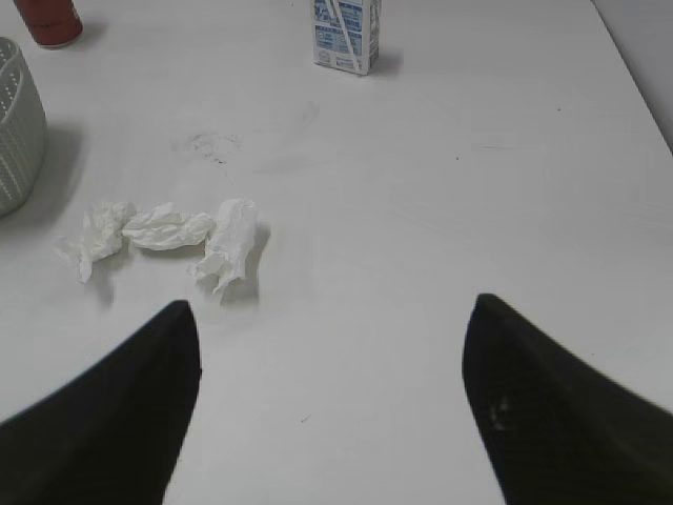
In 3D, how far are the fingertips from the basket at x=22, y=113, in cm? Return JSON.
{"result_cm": 41.5}
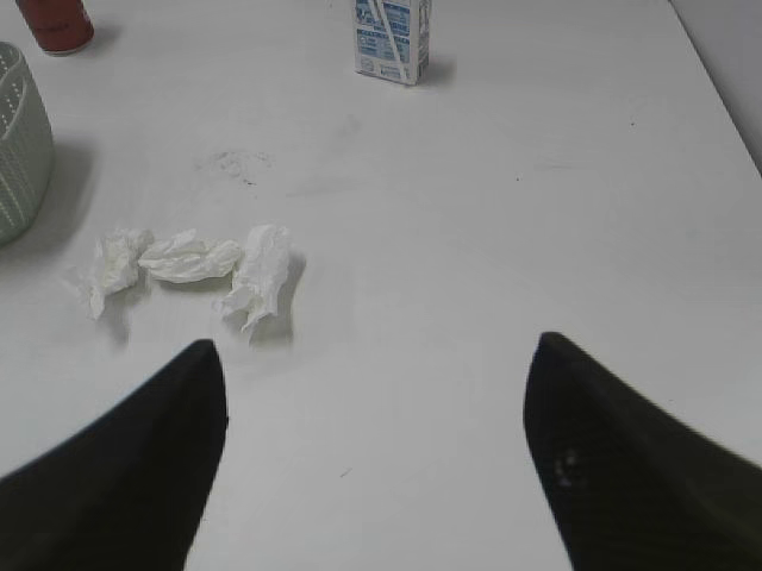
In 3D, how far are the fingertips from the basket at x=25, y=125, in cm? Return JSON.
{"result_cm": 41.4}
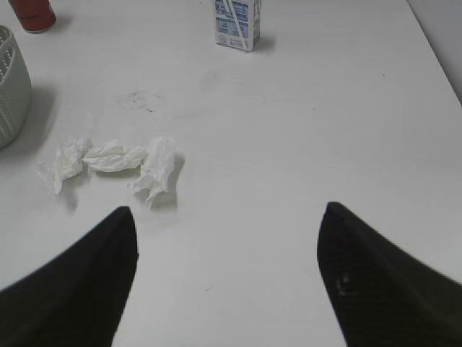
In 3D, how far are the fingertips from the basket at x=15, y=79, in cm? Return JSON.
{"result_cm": 41.6}
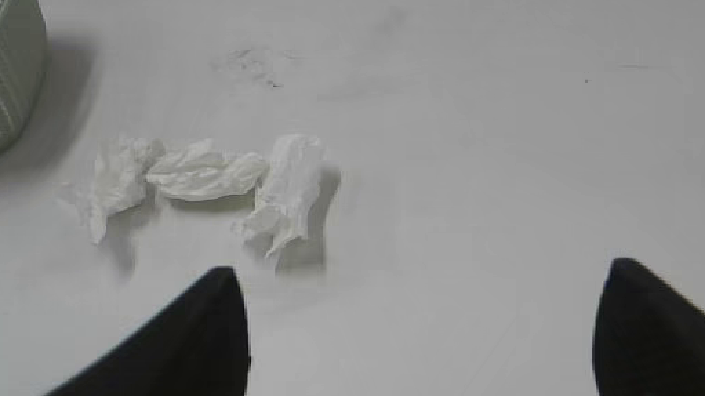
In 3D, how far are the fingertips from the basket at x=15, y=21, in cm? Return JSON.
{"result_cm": 41.6}
